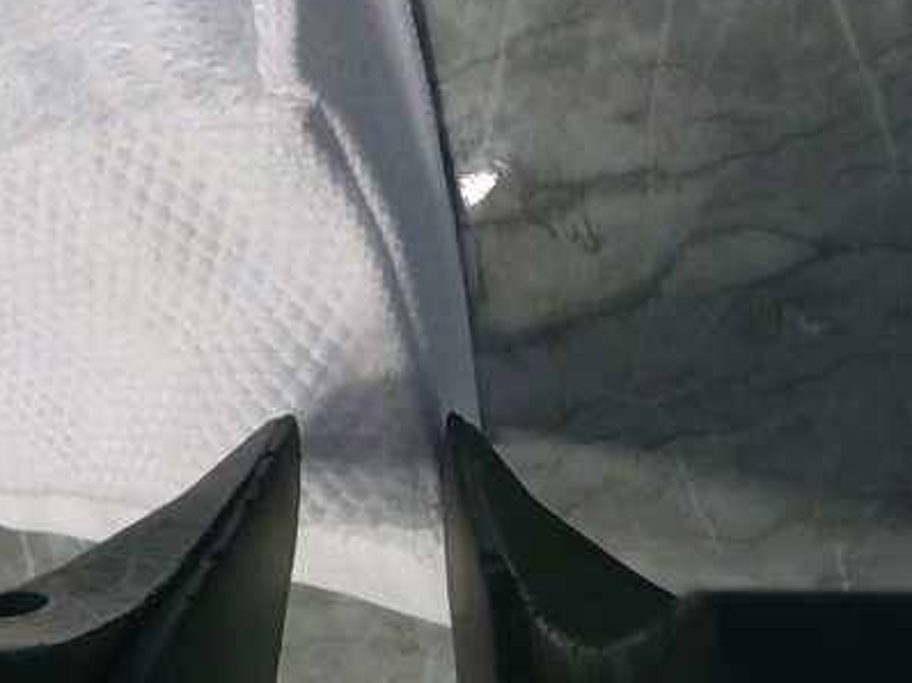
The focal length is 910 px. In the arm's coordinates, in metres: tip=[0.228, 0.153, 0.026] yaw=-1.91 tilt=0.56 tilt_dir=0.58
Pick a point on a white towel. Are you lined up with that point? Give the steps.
White towel: at (49, 191)
Where the gripper would land: (378, 431)
Offset right in the picture ~ -0.064 m
Offset up in the picture ~ 0.033 m
Picture right, in the arm's axes = (cos(yaw), sin(yaw)) = (cos(-1.91), sin(-1.91)) = (-0.333, -0.943)
Picture up, in the arm's axes = (-sin(yaw), cos(yaw)) = (0.943, -0.333)
Move = offset right * picture right + offset up * picture up = -0.064 * (-0.333, -0.943) + 0.033 * (0.943, -0.333) = (0.052, 0.049) m
New position = tip + move = (0.228, 0.153) + (0.052, 0.049) = (0.280, 0.202) m
Length of the move = sqrt(0.052**2 + 0.049**2) = 0.071 m
Lined up (within 0.02 m)? 0.071 >= 0.02, so no
